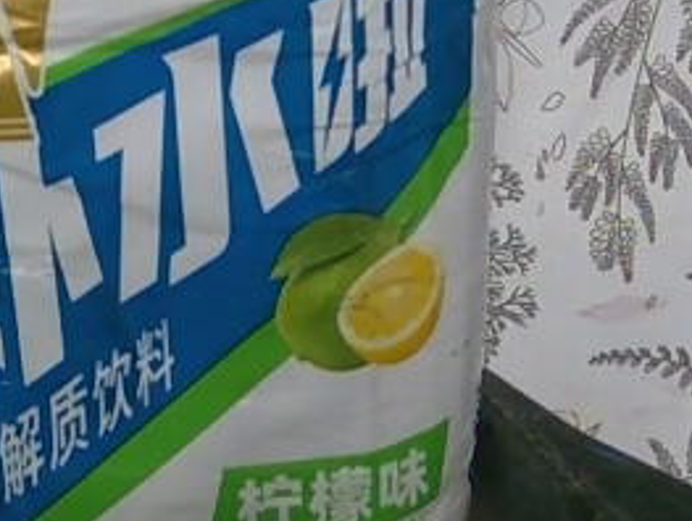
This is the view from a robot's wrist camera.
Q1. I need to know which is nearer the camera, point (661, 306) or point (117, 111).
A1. point (117, 111)

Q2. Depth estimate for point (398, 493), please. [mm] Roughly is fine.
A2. 102mm

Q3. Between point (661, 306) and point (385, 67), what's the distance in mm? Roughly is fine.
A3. 164mm

